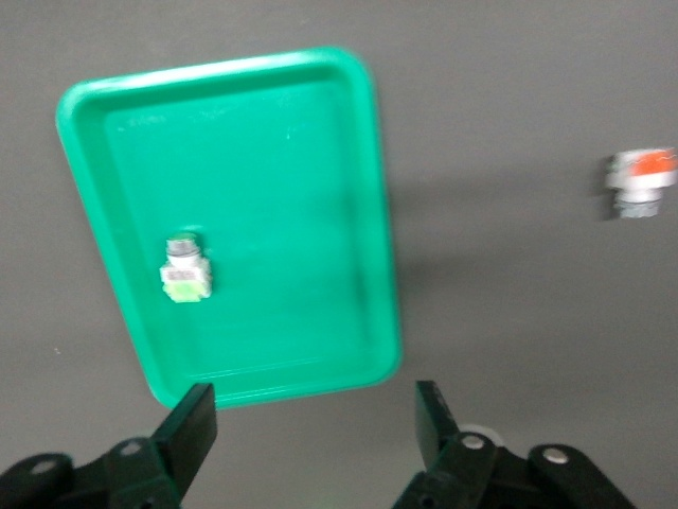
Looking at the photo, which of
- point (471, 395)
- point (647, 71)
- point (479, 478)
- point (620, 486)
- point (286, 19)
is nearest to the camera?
point (479, 478)

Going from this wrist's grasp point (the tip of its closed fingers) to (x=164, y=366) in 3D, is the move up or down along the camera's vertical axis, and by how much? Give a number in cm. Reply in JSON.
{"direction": "down", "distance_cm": 5.0}

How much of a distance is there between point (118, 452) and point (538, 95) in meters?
0.418

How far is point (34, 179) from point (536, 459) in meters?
0.449

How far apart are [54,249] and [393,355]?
1.173 feet

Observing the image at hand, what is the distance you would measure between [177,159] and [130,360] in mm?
228

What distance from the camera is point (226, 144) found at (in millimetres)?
376

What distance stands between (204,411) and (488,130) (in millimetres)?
355

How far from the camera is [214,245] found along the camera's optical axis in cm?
40.7

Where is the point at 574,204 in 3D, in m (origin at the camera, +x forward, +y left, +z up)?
(0.419, -0.239, 0.056)

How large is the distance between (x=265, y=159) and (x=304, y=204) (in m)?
0.055

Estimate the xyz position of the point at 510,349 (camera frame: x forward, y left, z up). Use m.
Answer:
(0.474, -0.195, -0.105)

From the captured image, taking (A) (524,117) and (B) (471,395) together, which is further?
(B) (471,395)

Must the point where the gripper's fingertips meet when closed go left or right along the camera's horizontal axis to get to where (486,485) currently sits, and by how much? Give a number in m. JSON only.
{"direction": "right", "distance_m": 0.044}

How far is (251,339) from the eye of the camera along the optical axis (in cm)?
44.7

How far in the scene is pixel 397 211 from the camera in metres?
0.409

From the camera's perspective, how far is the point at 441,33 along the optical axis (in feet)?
1.172

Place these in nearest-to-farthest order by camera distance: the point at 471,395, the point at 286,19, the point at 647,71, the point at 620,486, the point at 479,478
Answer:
the point at 479,478 → the point at 286,19 → the point at 647,71 → the point at 471,395 → the point at 620,486

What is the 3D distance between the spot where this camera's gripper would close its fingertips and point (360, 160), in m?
0.251

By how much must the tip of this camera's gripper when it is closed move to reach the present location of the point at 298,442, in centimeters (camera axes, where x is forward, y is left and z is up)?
(33.5, 4.3, -16.2)

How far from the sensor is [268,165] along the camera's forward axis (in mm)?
385

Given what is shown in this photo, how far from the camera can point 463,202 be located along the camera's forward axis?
1.346 feet

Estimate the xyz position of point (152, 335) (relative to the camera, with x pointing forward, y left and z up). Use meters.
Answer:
(0.411, 0.191, -0.077)

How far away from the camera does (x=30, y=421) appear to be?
0.463 m

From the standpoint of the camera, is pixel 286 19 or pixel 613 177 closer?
pixel 286 19

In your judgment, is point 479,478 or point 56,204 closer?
point 479,478

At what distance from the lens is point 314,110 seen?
370 millimetres
